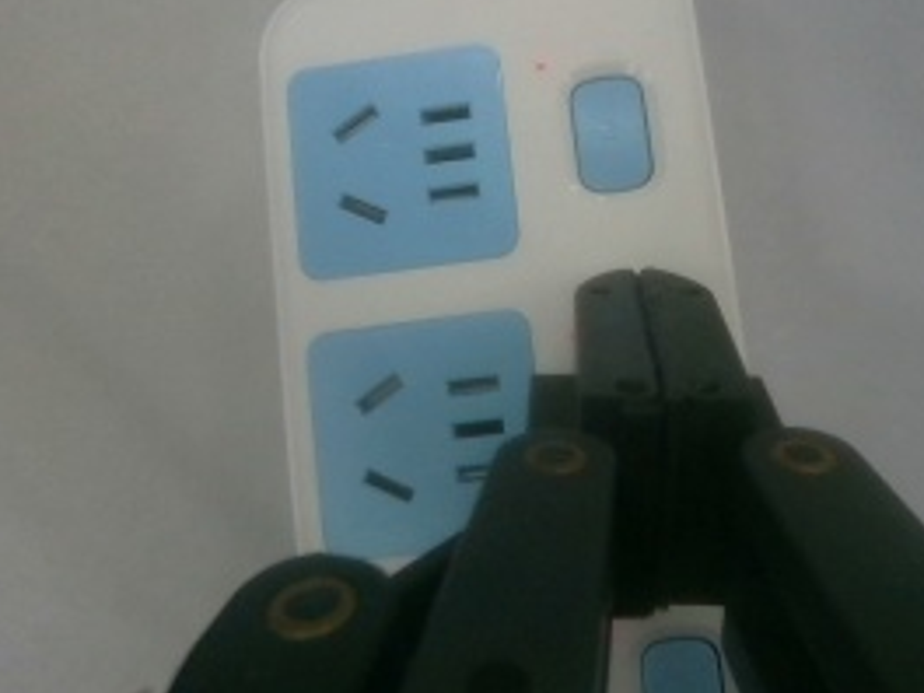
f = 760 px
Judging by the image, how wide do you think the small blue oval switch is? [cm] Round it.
Best guess: 1 cm.
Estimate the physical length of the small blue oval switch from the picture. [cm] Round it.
Roughly 2 cm.
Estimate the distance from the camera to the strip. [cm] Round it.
That's 12 cm.
